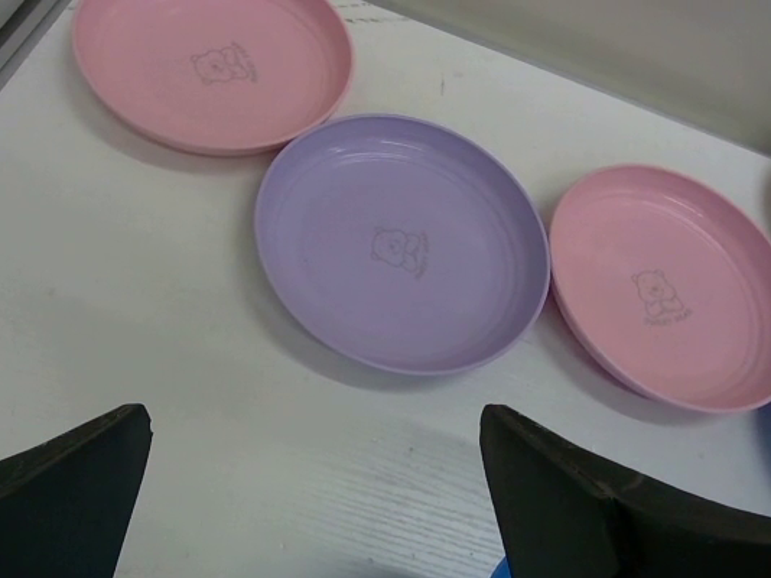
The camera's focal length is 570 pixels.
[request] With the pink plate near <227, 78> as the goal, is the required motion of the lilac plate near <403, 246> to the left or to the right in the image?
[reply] Left
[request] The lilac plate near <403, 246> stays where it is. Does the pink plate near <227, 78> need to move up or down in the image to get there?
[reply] Down
